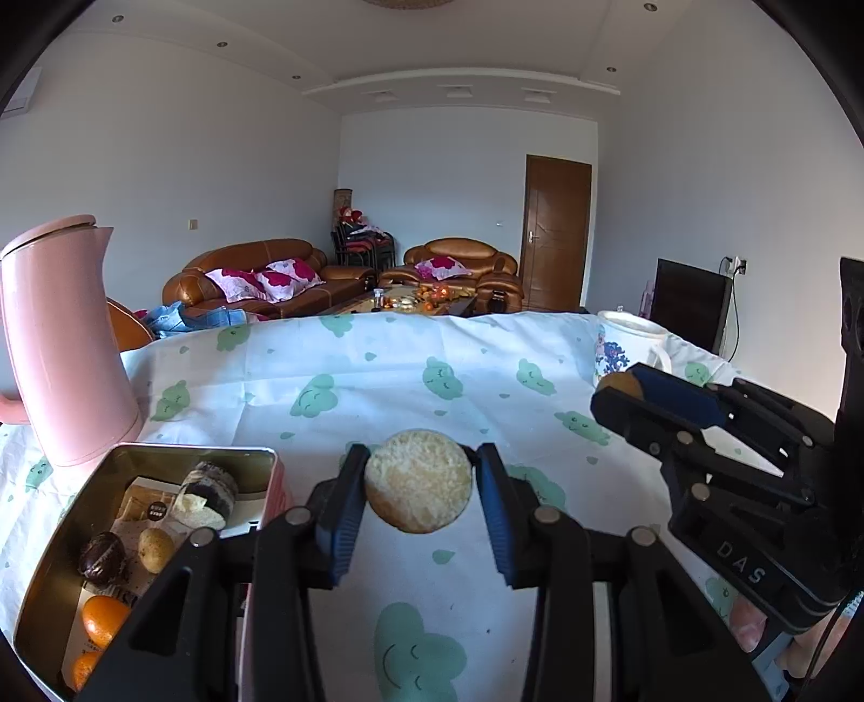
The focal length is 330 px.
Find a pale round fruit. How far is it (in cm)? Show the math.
Position in the image: (418, 476)
Edge pixels: (365, 481), (471, 481)
Size in the image = 471 - 365 = 106 px
Actual size ~ 3.3 cm
Distance from the camera = focal length * actual size / size in the image = 330 * 3.3 / 106 = 10.3 cm
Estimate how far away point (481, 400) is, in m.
0.354
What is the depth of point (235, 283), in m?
2.035
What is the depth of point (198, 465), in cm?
17.5
